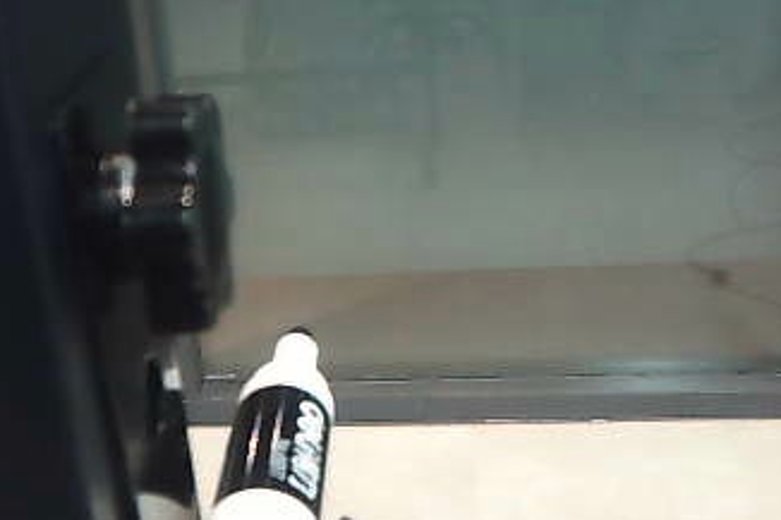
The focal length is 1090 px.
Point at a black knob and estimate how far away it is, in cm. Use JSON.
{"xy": [166, 192], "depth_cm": 9.2}
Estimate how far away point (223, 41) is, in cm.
169.8
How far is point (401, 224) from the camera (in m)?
1.797
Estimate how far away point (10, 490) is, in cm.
9.5
